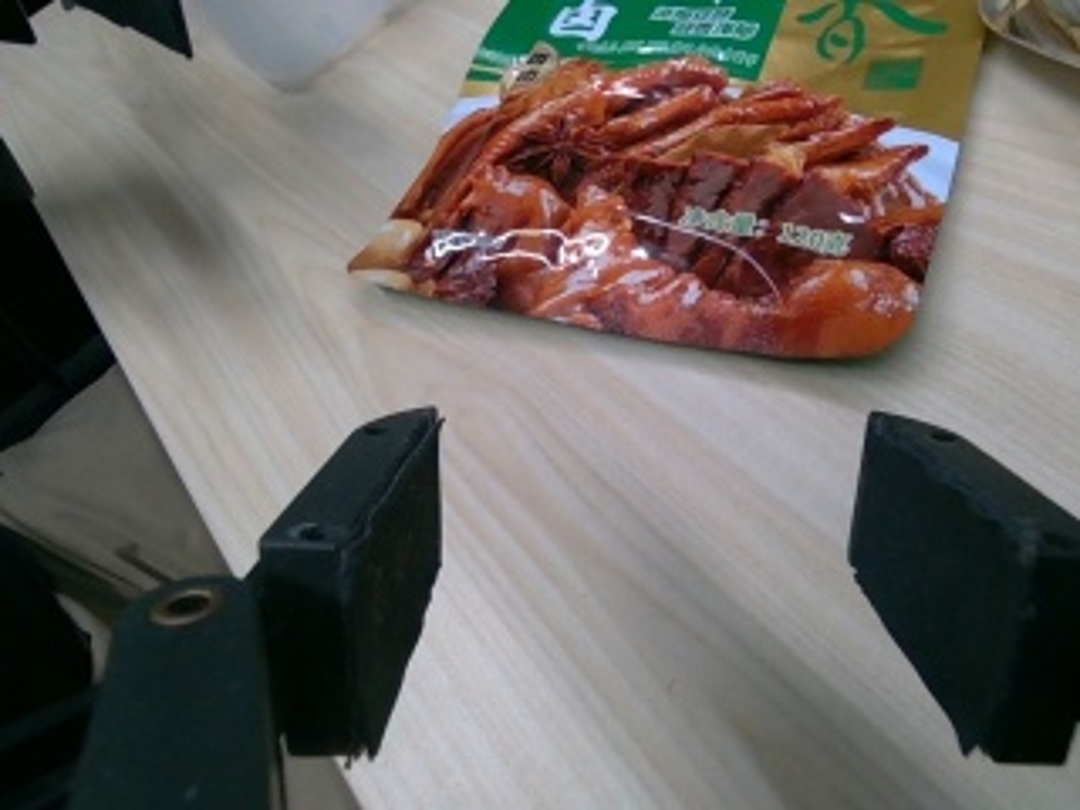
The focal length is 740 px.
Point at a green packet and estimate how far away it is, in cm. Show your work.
Position in the image: (680, 190)
Edge pixels: (420, 178), (950, 178)
Apparent size = 950 - 420 = 530 px
Physical size ≈ 15.6 cm
Depth = focal length · physical size / apparent size = 740 · 15.6 / 530 = 21.8 cm
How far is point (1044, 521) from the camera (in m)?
0.07
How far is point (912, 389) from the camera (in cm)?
15.9
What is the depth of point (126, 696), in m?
0.06
